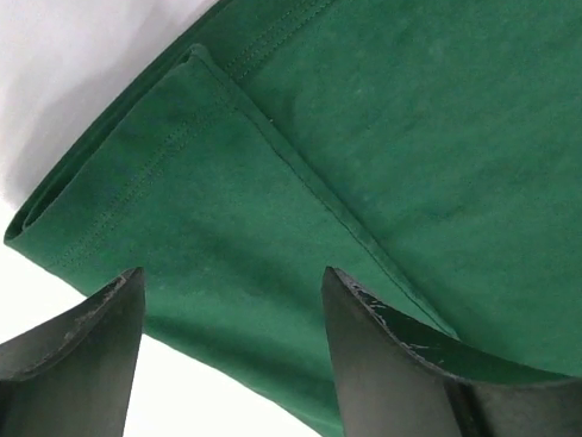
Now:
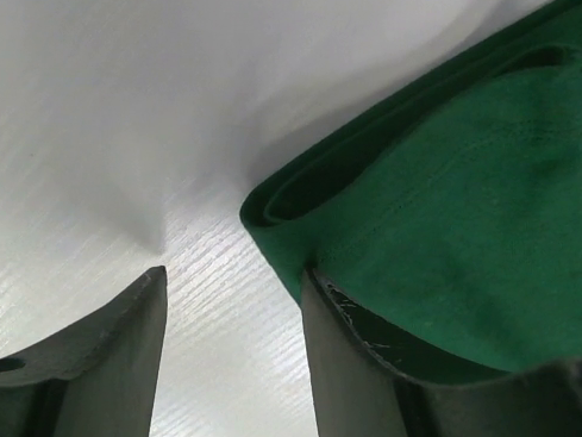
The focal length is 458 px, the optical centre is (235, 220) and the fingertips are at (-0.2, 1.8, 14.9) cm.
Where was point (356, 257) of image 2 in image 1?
[99, 248]
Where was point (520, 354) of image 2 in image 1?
[314, 305]
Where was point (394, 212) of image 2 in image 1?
[122, 204]
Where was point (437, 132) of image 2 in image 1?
[133, 132]
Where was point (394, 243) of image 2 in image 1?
[138, 230]
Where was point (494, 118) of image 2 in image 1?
[180, 111]
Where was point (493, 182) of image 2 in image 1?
[210, 162]
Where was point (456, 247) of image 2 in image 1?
[207, 222]
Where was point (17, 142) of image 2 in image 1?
out of view
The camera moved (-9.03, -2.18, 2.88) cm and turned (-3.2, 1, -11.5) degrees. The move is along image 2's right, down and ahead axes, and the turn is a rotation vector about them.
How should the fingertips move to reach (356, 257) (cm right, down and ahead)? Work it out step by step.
In image 1: (99, 248)
Lens distortion: small
With the camera's turn undone = (99, 248) rotated by (3.2, -1, 11.5) degrees = (90, 194)
Parallax in x = 90 - 356 = -266 px
Pixels from centre = 90 - 235 = -145 px
Depth = (focal length × move right - pixels from centre × move ahead) / parallax = (458 × (-9.03) - (-145) × 2.88) / (-266) = (-4135.74 - (-417.6)) / (-266) = -3718.14 / (-266) = 14.0 cm
Right of the camera = (x - centre x) × depth / focal length = (356 - 235) × 14.0 / 458 = 3.7 cm
Down from the camera = (y - centre y) × depth / focal length = (257 - 220) × 14.0 / 458 = 1.1 cm
Offset = (right, down, depth) - fingertips = (3.7, 1.1, 14.0) - (-0.2, 1.8, 14.9) = (3.9, -0.7, -0.9) cm
If I closed now, would that point be between the fingertips? maybe
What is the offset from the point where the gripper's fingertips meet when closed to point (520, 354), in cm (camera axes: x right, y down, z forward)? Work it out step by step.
In image 1: (314, 305)
Lens distortion: small
With the camera's turn undone = (314, 305) rotated by (3.2, -1, 11.5) degrees = (289, 292)
Parallax in x = 289 - 520 = -231 px
Pixels from centre = 289 - 235 = 54 px
Depth = (focal length × move right - pixels from centre × move ahead) / parallax = (458 × (-9.03) - 54 × 2.88) / (-231) = (-4135.74 - 155.52) / (-231) = -4291.26 / (-231) = 18.6 cm
Right of the camera ≈ 11.8 cm
Down from the camera ≈ 5.6 cm
Offset = (right, down, depth) - fingertips = (11.8, 5.6, 18.6) - (-0.2, 1.8, 14.9) = (12.0, 3.8, 3.7) cm
If I closed now, would that point be between the fingertips? no
